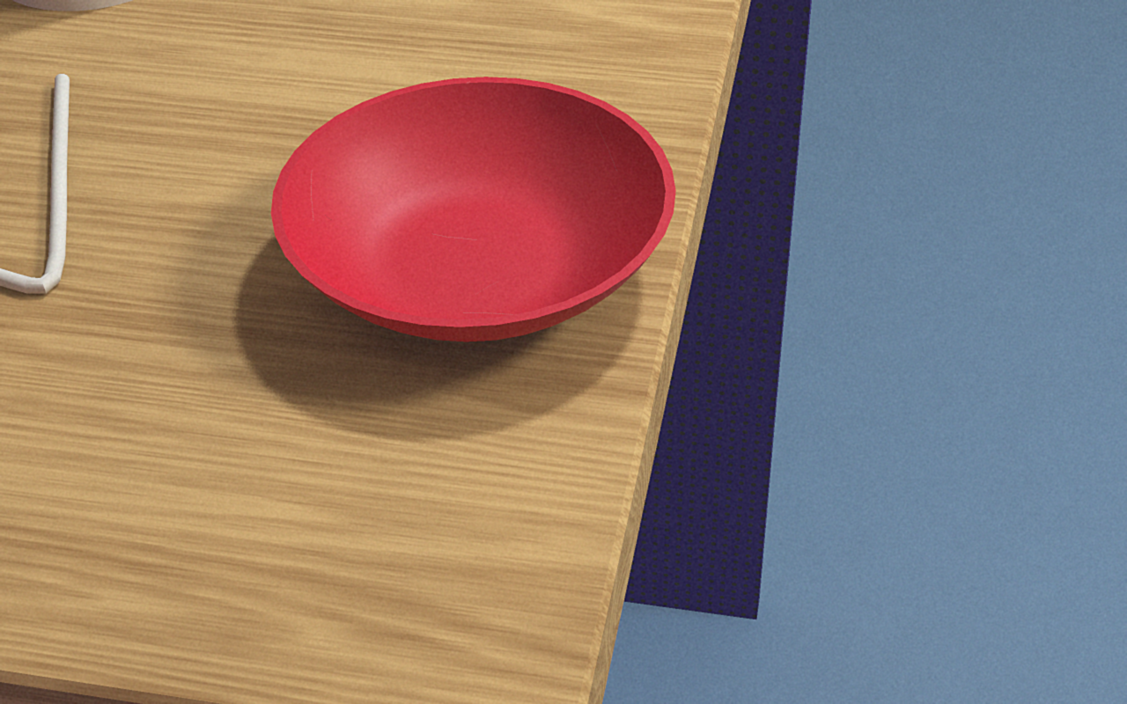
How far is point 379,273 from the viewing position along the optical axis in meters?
0.512

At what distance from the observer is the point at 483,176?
0.541 metres

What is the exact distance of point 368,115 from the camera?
53.3 cm

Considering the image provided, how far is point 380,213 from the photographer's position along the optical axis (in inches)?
20.82

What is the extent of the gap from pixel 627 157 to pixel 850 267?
1.299 meters

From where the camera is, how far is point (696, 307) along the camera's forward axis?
1232mm

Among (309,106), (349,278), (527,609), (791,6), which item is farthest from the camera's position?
(791,6)

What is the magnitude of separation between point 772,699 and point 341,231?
968mm

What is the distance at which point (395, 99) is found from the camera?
536 millimetres

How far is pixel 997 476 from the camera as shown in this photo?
157.1cm

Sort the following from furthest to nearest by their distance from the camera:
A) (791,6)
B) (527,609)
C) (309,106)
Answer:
(791,6)
(309,106)
(527,609)

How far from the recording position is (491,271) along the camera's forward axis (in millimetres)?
511

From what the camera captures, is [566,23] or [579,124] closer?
[579,124]

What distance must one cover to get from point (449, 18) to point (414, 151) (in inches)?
3.94

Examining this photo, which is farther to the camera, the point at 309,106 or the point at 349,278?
the point at 309,106

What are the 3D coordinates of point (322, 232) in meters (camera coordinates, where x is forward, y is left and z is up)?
(0.510, 0.071, 0.035)

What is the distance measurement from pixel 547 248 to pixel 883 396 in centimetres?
117.6

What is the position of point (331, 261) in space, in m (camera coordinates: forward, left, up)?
(0.503, 0.068, 0.026)

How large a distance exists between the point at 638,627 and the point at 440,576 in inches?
41.07

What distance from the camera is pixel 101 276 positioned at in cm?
52.0

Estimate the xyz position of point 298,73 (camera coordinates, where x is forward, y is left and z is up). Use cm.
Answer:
(59.7, 9.2, 9.7)

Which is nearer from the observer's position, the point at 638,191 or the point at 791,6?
the point at 638,191

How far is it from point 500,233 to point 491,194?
0.78 inches
